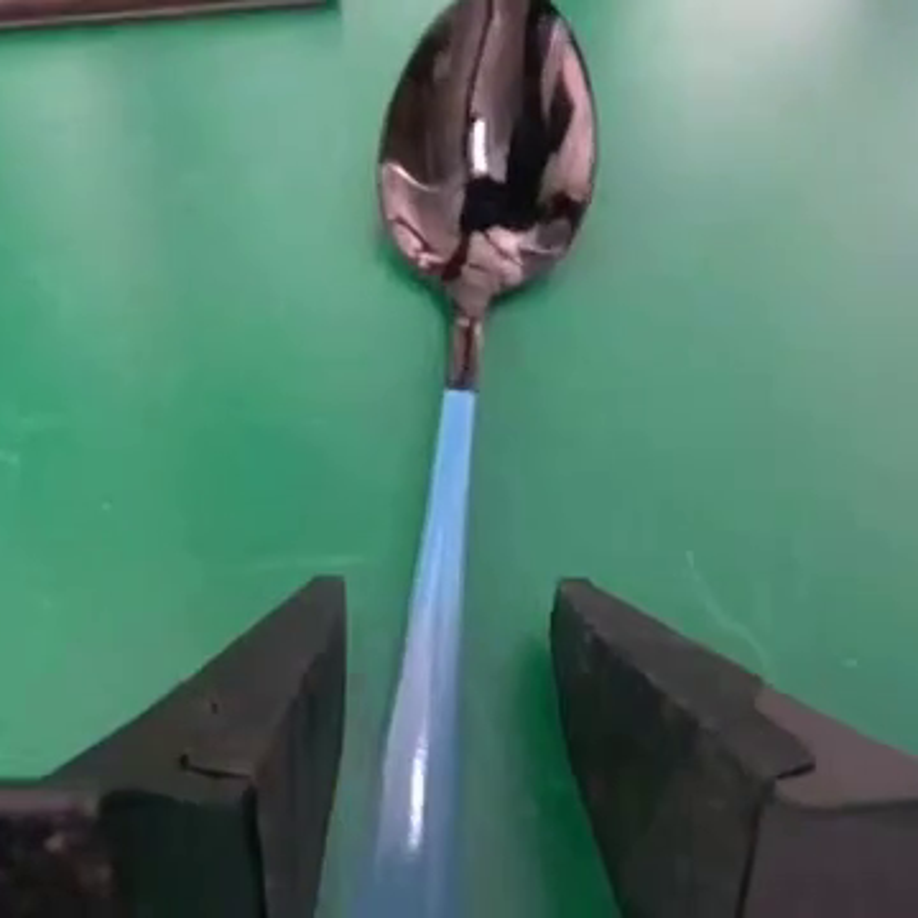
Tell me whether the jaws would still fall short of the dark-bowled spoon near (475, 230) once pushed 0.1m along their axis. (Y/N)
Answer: N
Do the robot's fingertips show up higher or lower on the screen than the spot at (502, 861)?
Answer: higher
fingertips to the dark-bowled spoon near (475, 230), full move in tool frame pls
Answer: right: 0.008m; up: 0.044m; forward: 0.058m
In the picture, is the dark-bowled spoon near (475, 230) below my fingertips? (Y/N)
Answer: N
